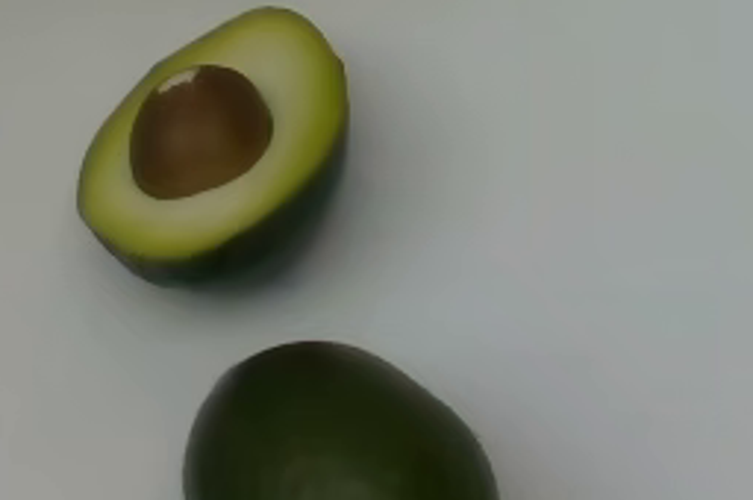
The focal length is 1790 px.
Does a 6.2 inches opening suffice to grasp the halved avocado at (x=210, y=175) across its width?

yes

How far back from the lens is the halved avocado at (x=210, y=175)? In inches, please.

~16.8 inches

